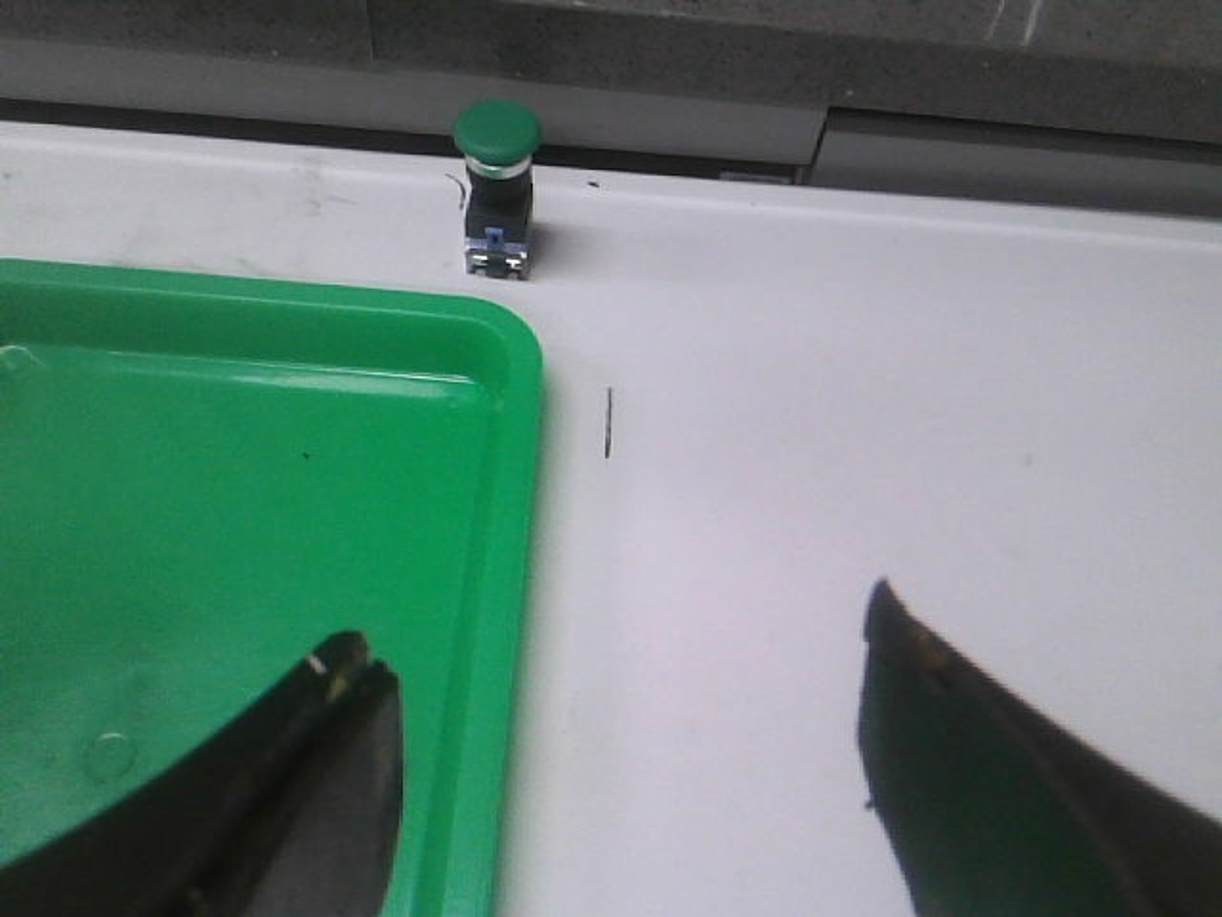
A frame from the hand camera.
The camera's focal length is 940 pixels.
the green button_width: 36 mm
